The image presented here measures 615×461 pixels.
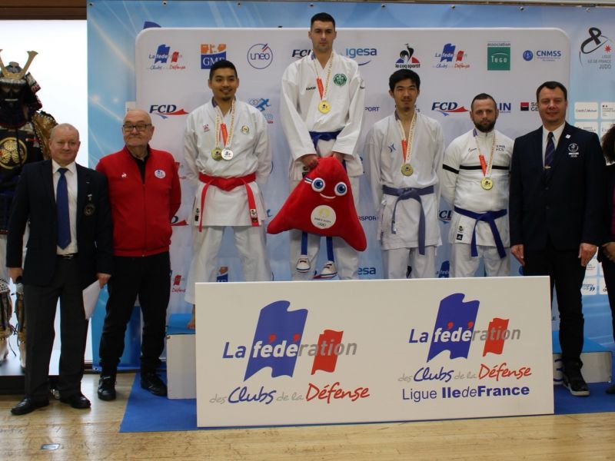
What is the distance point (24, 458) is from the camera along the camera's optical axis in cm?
304

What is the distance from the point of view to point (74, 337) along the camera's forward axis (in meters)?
3.70

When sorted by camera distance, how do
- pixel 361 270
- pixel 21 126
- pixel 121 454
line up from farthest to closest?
pixel 361 270 > pixel 21 126 > pixel 121 454

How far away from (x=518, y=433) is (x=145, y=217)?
227 cm

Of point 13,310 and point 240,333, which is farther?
point 13,310

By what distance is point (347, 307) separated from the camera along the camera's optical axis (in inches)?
133

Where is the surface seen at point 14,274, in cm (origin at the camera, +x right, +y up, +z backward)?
(-156, -24, -362)

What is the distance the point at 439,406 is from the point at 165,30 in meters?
3.00

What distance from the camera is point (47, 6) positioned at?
4832 mm

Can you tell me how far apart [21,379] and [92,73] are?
6.90 ft

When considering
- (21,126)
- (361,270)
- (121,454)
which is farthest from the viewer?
(361,270)

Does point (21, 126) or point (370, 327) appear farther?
point (21, 126)

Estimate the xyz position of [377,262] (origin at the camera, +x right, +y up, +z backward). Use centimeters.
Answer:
(51, -23, -489)

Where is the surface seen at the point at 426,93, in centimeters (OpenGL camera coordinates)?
(85, 98, -483)

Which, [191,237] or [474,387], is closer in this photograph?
[474,387]

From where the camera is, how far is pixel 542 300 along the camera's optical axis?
351 centimetres

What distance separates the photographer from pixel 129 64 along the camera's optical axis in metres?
4.72

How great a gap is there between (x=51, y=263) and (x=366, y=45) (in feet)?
8.42

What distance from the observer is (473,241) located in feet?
14.0

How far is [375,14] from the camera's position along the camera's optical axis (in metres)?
4.89

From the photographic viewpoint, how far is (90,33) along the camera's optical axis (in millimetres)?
4652

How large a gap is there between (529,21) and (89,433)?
408cm

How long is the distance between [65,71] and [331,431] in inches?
133
